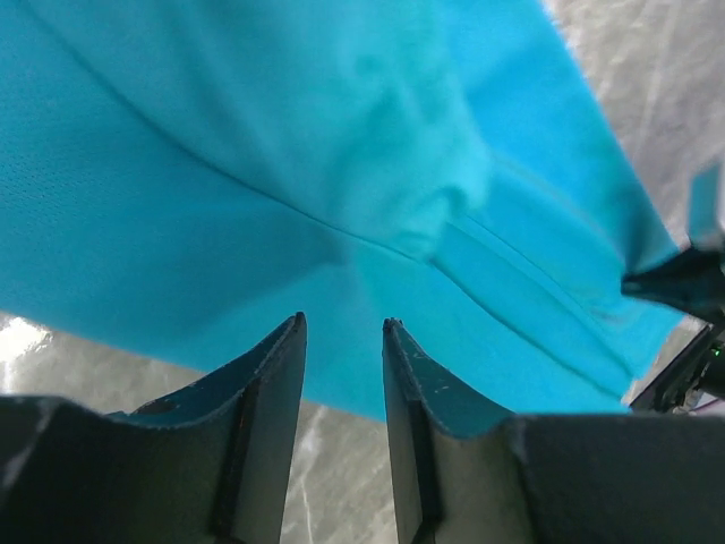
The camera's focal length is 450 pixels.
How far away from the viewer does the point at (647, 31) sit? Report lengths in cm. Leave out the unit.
26.4

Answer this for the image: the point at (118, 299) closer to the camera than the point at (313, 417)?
Yes.

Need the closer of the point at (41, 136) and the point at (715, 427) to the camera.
point at (715, 427)

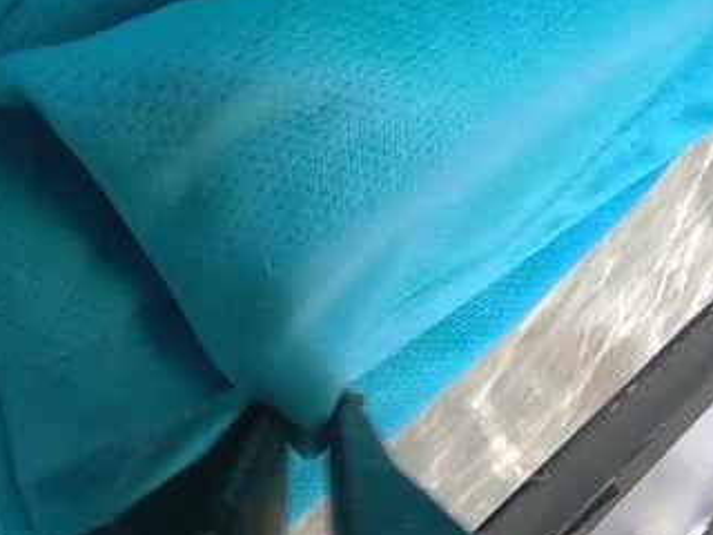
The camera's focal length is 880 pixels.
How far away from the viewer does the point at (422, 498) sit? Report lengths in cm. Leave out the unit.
9.5

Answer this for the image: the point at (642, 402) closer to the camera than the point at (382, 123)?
No.

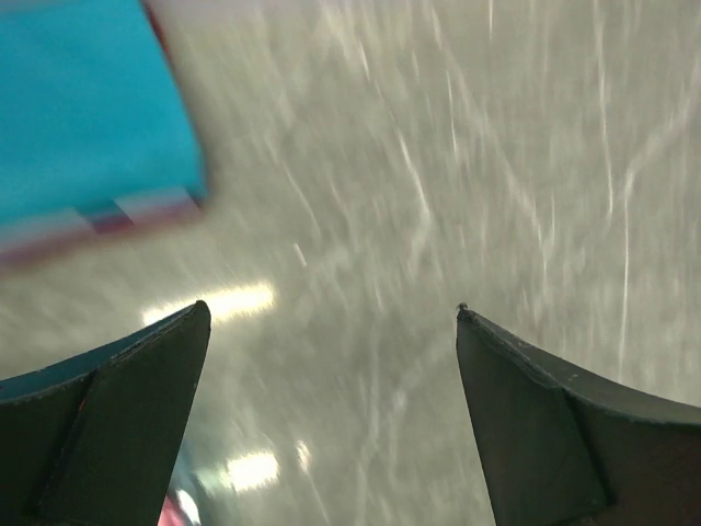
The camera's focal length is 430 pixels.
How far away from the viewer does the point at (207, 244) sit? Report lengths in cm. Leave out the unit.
43.4

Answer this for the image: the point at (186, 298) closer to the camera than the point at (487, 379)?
No.

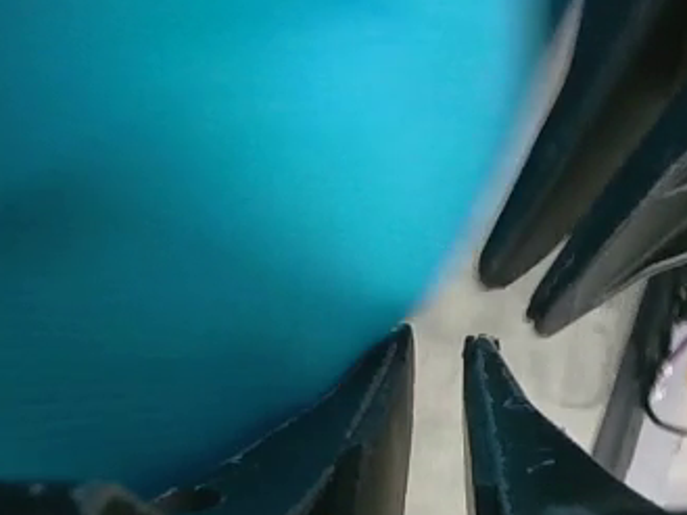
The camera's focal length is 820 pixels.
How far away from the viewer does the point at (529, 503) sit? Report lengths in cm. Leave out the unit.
7.2

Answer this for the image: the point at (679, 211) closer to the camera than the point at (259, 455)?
No.

